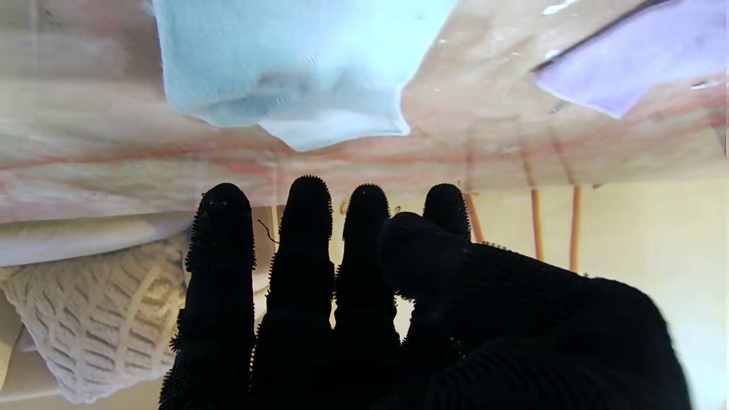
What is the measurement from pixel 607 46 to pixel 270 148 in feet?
0.519

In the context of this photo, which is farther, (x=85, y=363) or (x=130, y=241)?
(x=130, y=241)

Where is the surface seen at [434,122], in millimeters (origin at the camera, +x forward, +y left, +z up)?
(164, -40, 45)

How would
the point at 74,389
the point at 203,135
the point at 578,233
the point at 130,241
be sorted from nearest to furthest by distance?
the point at 203,135, the point at 74,389, the point at 130,241, the point at 578,233

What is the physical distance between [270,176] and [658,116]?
0.254 metres

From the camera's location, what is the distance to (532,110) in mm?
158

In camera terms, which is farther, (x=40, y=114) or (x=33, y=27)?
(x=40, y=114)

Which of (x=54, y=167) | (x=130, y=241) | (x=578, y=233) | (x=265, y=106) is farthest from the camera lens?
(x=578, y=233)

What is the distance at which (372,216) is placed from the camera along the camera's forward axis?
105mm

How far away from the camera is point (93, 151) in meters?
0.164

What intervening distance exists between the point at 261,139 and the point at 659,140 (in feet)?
0.925

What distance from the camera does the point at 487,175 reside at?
0.306 m

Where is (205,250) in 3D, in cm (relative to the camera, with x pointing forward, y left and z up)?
(9.2, 4.6, -1.2)

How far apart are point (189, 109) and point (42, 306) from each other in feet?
1.277

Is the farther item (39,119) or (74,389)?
(74,389)

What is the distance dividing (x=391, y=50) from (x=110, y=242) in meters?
0.408

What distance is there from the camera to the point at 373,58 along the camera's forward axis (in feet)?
0.328

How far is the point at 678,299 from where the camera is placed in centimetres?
44.9

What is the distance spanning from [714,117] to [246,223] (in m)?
0.279

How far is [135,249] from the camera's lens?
38.0 centimetres

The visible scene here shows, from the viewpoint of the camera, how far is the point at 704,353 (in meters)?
0.446

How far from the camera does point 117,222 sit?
35.4 centimetres

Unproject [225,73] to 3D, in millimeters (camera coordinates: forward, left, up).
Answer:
(100, 43, 44)
